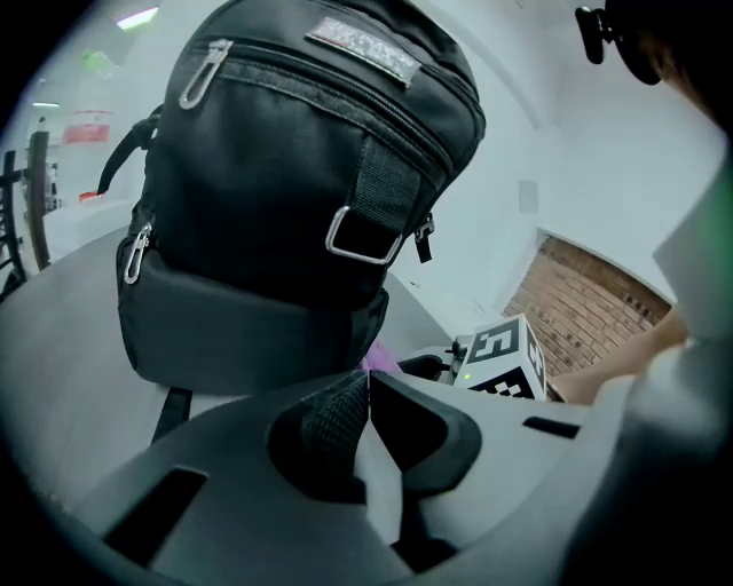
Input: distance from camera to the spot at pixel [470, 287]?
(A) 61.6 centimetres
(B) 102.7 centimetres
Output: B
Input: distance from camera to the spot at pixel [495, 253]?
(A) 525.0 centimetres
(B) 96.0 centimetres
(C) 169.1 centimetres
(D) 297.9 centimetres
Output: B
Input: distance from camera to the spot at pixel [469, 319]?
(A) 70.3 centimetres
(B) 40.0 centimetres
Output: A
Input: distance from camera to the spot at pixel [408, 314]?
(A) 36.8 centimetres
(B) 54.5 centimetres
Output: B
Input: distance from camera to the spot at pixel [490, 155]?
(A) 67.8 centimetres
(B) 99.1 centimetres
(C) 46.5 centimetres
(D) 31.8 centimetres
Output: A
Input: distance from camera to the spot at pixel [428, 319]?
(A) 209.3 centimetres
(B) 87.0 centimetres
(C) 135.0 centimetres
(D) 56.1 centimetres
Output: D
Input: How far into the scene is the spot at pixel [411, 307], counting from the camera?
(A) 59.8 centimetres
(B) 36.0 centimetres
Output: A
